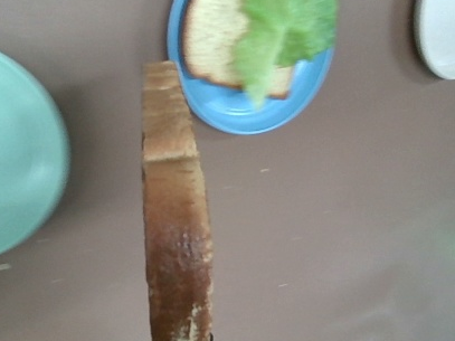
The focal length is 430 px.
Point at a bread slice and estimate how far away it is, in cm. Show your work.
Location: (177, 225)
Edge pixels: (143, 217), (208, 214)
Size in the image = √((208 − 143)² + (217 − 214)²) = 65 px
Physical size ≈ 1.8 cm
Depth = focal length × physical size / size in the image = 430 × 1.8 / 65 = 11.9 cm
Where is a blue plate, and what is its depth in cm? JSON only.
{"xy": [224, 107], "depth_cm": 47.4}
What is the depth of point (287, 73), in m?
0.48
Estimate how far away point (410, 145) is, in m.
0.66
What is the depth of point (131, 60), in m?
0.42
